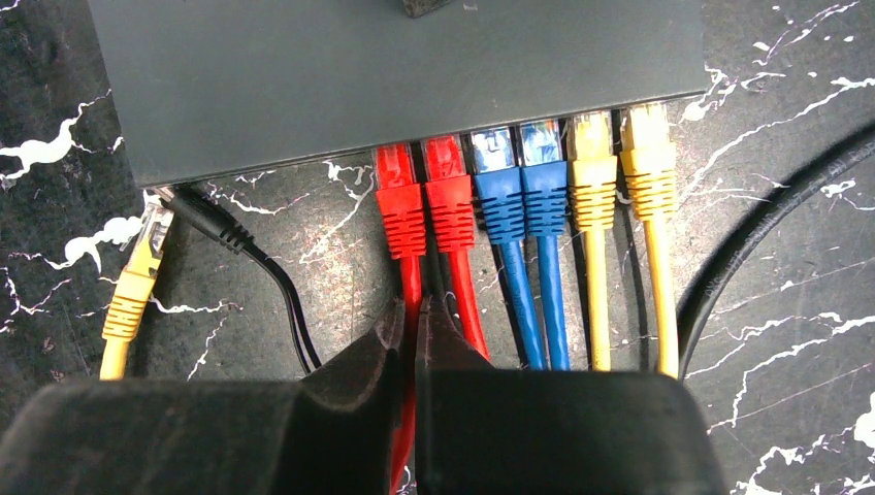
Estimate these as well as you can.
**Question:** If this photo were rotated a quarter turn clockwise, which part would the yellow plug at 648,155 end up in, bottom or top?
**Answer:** Bottom

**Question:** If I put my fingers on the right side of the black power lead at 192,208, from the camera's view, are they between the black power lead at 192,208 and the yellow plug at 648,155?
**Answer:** Yes

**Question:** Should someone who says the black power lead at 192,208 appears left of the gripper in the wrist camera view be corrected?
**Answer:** No

